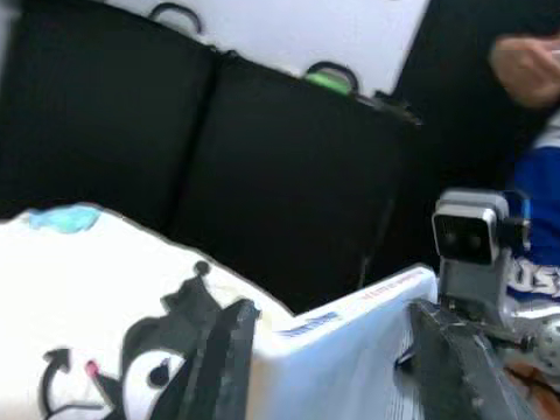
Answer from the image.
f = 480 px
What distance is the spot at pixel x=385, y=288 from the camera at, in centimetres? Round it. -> approx. 23 centimetres
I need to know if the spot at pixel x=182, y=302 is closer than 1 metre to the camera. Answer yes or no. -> yes
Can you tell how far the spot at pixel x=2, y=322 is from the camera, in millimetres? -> approx. 342 millimetres
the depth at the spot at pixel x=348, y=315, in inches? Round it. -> approx. 7 inches
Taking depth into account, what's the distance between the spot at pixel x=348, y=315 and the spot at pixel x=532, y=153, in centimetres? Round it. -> approx. 89 centimetres
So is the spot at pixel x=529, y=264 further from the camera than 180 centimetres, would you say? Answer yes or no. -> no
